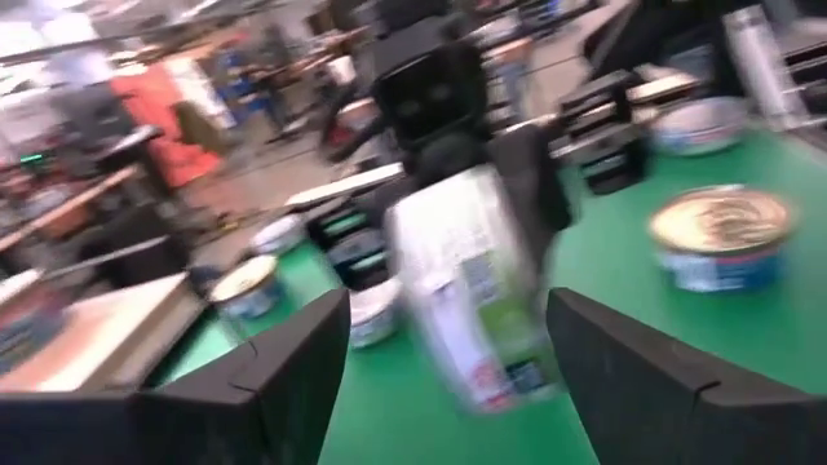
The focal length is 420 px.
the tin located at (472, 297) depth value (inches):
5
